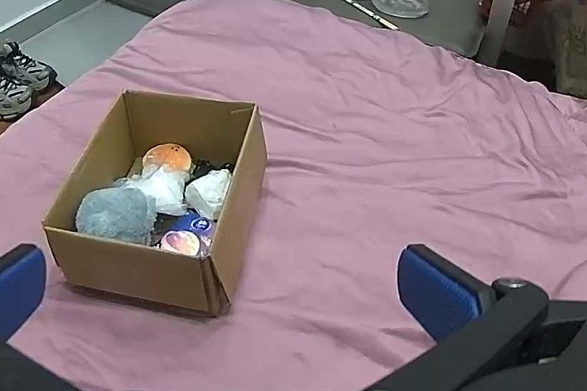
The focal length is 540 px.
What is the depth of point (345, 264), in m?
0.485
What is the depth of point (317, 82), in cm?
73.2
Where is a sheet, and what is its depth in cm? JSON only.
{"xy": [395, 142], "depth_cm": 63.4}
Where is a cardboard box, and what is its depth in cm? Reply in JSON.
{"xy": [219, 132], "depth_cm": 56.5}
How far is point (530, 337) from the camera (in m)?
0.078
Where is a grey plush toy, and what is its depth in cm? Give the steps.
Position in the image: (118, 214)
Edges: (80, 206), (154, 219)
Apparent size = √((154 − 80)² + (219 − 206)²) = 75 px
Physical size ≈ 6.7 cm
Distance = focal length × physical size ÷ apparent size = 540 × 6.7 ÷ 75 = 48.2 cm
